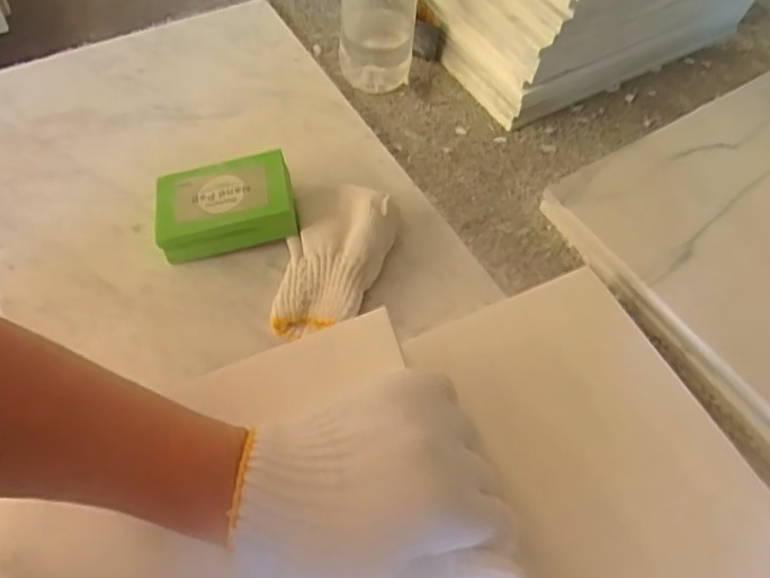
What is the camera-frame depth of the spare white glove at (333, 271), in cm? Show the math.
Edges: (356, 185), (292, 339)
Actual size across the view: about 11.4 cm
Size in the image = sqrt((356 - 292)^2 + (339 - 185)^2) = 167 px
Focal length: about 650 px
Distance = focal length * actual size / size in the image = 650 * 11.4 / 167 = 44.4 cm
